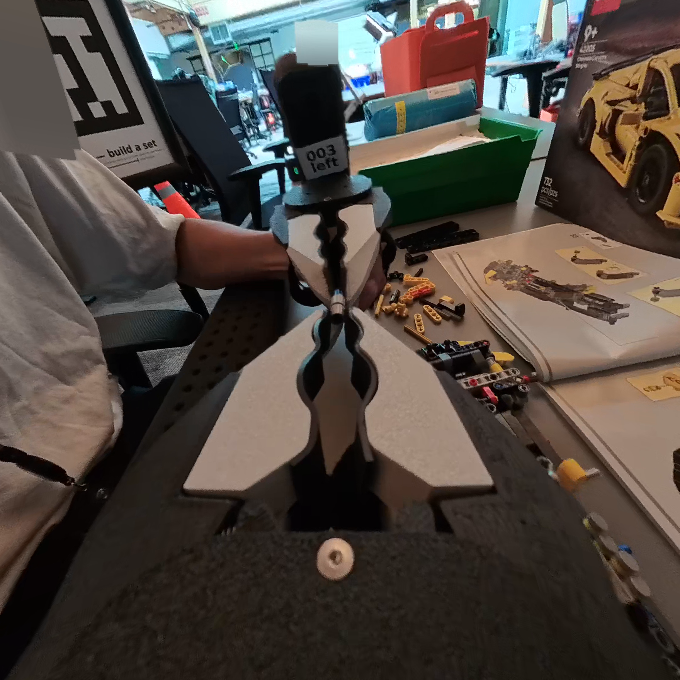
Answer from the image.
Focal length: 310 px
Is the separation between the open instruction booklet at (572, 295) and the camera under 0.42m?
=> yes
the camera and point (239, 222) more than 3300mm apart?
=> no
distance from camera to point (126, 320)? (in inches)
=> 19.4in
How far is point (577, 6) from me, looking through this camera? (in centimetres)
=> 307.2cm
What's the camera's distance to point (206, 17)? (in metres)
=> 5.033m
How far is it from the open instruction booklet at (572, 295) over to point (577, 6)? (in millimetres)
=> 4687mm
